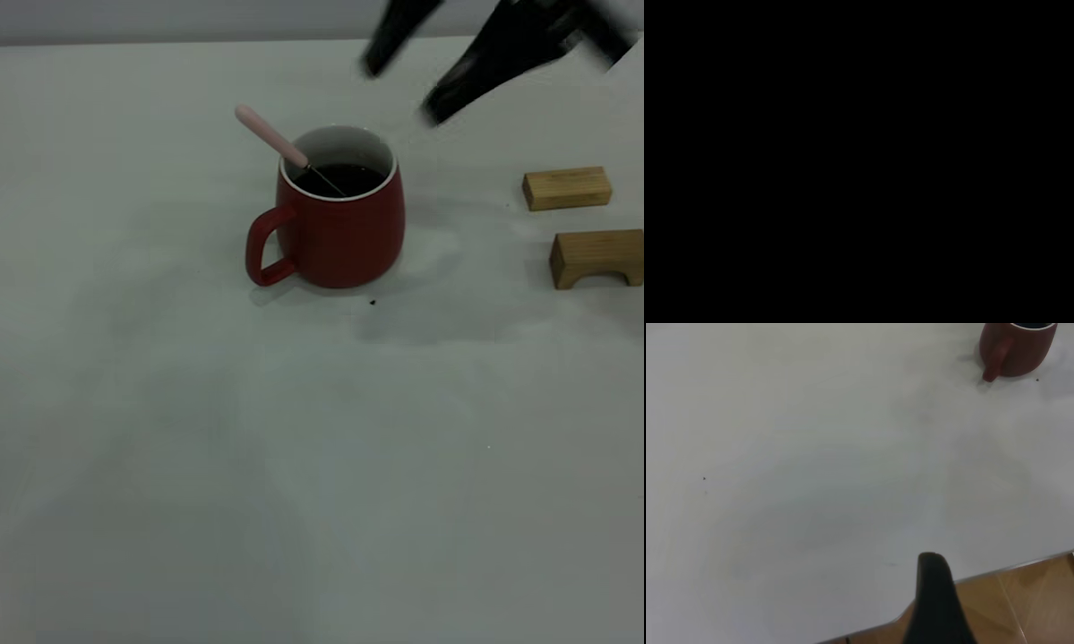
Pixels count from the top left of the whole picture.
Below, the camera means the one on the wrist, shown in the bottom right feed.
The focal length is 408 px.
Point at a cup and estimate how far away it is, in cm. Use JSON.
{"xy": [1017, 353], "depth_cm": 54.3}
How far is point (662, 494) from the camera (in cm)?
52.9
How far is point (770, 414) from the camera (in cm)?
58.1
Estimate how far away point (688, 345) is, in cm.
64.0
